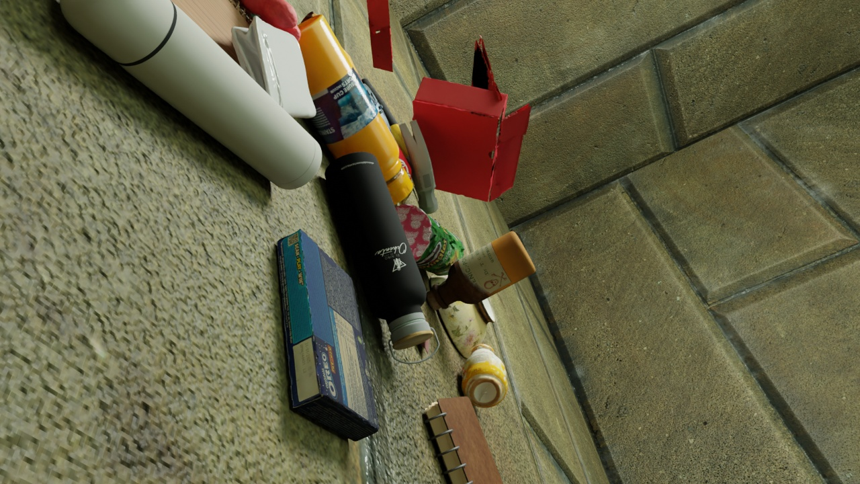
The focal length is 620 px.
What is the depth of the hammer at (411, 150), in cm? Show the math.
Edge pixels: (368, 79), (429, 213)
Actual span parallel to the image plane ≈ 23.4 cm
Apparent span = sqrt((429 - 368)^2 + (213 - 79)^2) = 147 px
Depth = focal length * actual span / apparent span = 620 * 23.4 / 147 = 98.7 cm
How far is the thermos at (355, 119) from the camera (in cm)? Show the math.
Edge pixels: (299, 23), (407, 197)
Actual span parallel to the image plane ≈ 24.4 cm
Apparent span = sqrt((407 - 299)^2 + (197 - 23)^2) = 205 px
Depth = focal length * actual span / apparent span = 620 * 24.4 / 205 = 73.8 cm
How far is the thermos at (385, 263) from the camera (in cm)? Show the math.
Edge pixels: (344, 155), (416, 346)
Actual span parallel to the image plane ≈ 21.4 cm
Apparent span = sqrt((416 - 344)^2 + (346 - 155)^2) = 204 px
Depth = focal length * actual span / apparent span = 620 * 21.4 / 204 = 65.0 cm
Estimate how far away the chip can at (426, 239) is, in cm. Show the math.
Edge pixels: (395, 207), (459, 258)
Actual span parallel to the image plane ≈ 11.5 cm
Apparent span = sqrt((459 - 395)^2 + (258 - 207)^2) = 82 px
Depth = focal length * actual span / apparent span = 620 * 11.5 / 82 = 87.0 cm
